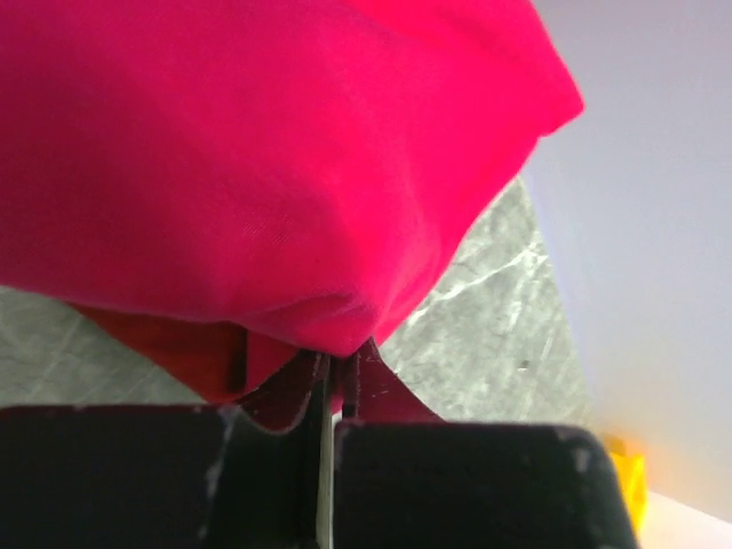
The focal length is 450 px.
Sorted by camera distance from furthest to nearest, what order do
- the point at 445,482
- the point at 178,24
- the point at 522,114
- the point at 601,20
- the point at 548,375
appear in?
the point at 548,375 → the point at 601,20 → the point at 522,114 → the point at 178,24 → the point at 445,482

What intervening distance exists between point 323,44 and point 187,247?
0.068 m

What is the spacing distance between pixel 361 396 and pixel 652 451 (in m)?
0.762

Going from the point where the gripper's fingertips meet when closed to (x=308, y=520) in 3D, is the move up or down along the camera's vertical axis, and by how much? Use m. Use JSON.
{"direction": "down", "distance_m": 0.020}

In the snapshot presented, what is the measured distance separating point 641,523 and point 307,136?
0.985 m

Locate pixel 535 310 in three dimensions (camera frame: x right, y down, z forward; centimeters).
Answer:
(15.8, 3.0, 41.1)

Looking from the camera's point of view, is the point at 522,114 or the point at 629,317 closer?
the point at 522,114

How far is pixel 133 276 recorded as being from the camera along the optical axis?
0.109 m

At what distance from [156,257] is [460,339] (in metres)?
0.243

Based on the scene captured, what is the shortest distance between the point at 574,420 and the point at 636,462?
17.7 centimetres

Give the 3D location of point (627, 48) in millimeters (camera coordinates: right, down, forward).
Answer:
(141, -122, 237)

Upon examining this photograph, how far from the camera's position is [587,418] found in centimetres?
62.4

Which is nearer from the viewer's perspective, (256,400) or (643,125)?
(256,400)

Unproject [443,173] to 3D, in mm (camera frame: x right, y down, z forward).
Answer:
(30, -39, 169)

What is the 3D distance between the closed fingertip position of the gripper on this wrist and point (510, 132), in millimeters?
112

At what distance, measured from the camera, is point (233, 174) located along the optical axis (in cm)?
10.9

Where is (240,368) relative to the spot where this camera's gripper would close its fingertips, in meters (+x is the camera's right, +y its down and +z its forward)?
(-0.038, 0.015, 0.011)

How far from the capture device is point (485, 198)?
0.190 m

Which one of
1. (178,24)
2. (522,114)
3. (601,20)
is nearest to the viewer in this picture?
(178,24)

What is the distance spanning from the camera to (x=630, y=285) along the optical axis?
1.279ft

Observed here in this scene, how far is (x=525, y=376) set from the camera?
1.374ft

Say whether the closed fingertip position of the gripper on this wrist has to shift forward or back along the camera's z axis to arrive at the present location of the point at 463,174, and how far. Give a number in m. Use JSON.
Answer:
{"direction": "forward", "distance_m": 0.029}

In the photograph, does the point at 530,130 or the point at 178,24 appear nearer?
the point at 178,24

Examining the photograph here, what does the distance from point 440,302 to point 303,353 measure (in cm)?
18.8

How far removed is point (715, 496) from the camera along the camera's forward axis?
26.88 inches

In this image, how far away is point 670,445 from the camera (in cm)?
61.5

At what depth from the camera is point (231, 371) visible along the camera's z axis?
0.523ft
